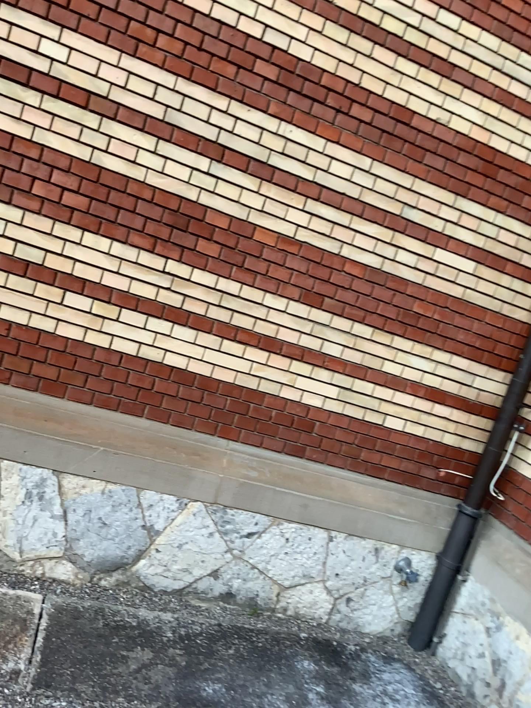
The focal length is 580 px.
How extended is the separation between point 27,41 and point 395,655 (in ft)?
11.2

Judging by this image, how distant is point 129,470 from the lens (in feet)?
9.18

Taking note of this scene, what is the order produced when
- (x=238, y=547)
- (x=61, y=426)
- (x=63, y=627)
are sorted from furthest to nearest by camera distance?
(x=238, y=547)
(x=61, y=426)
(x=63, y=627)

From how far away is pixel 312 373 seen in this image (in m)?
3.04

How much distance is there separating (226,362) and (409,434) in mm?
1121

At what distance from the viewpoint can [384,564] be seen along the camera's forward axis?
3.24 meters

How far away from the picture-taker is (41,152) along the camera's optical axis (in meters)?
2.55

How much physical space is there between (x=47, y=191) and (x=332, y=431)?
1837 millimetres

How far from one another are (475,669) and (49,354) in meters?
2.57

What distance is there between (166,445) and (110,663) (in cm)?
96

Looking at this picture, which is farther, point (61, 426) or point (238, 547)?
point (238, 547)

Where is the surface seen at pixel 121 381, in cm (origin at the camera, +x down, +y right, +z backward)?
(17, -69, -281)

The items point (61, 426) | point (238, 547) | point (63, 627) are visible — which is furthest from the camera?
point (238, 547)

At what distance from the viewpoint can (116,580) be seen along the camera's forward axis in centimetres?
285

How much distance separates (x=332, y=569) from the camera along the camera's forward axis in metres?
3.17

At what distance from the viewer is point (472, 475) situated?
3.21 meters

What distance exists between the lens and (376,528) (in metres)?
3.19

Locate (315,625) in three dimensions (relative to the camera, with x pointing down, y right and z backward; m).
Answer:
(1.49, 0.27, -3.11)

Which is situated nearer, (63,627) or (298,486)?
(63,627)

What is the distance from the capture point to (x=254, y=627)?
9.56 feet

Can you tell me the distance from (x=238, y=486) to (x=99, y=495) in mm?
675

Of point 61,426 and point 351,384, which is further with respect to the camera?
point 351,384

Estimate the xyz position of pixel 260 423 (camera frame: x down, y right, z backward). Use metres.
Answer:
(0.40, -0.02, -3.02)
